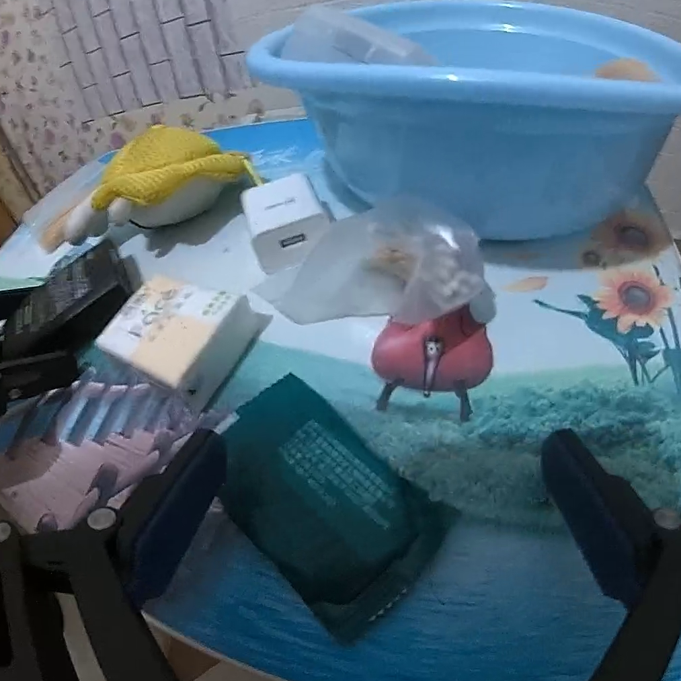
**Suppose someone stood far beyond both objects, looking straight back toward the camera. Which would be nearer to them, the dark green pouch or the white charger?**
the white charger

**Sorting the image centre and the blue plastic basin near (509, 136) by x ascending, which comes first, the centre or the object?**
the centre

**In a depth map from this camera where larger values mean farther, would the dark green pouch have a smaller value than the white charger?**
yes

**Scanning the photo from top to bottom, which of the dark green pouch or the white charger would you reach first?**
the white charger

